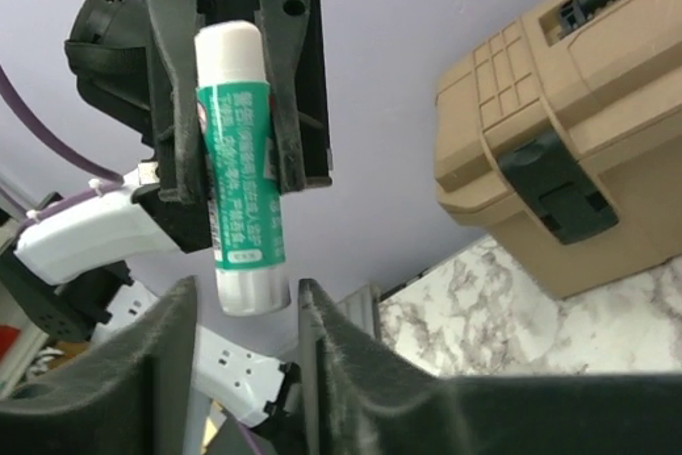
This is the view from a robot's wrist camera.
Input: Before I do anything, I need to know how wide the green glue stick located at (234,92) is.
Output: 1.7 cm
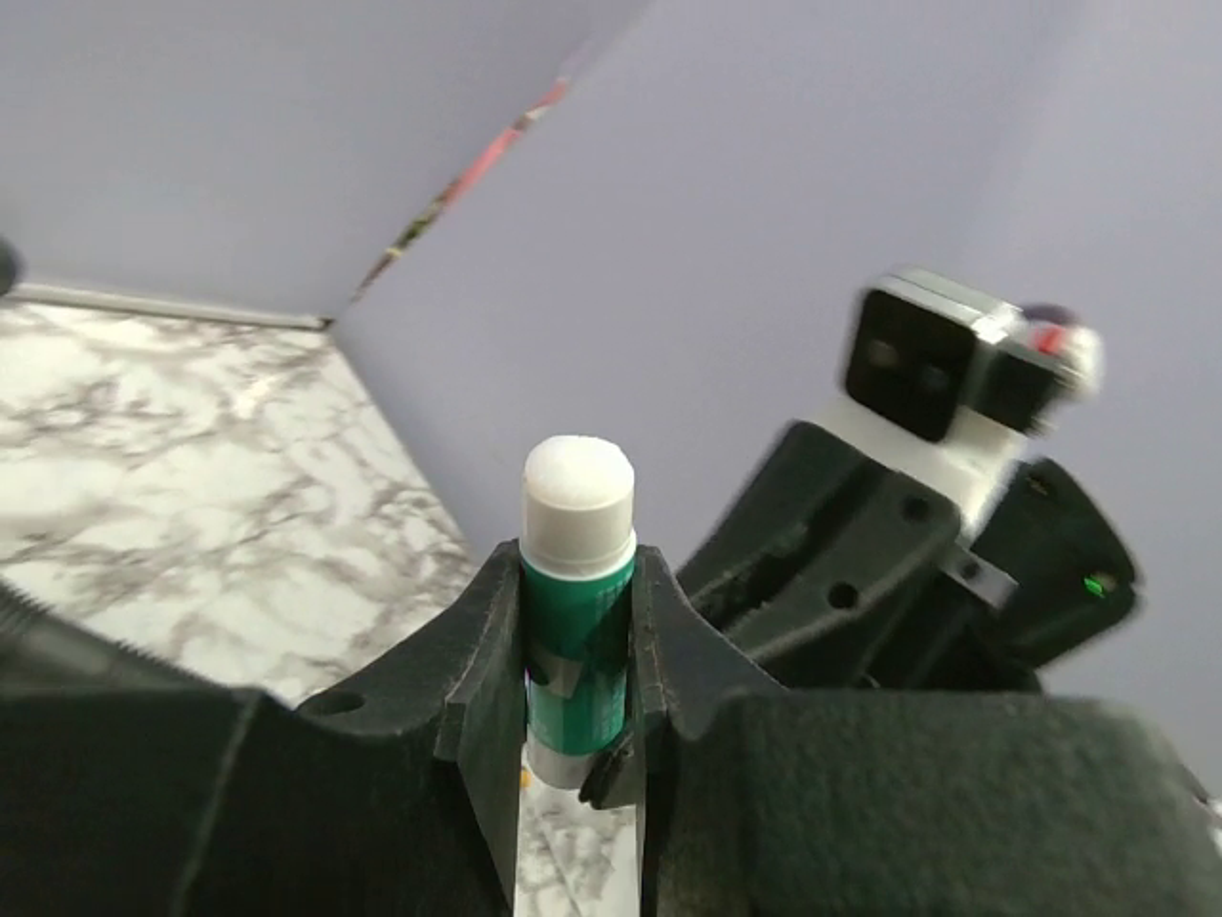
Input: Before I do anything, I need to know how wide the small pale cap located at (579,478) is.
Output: 1.7 cm
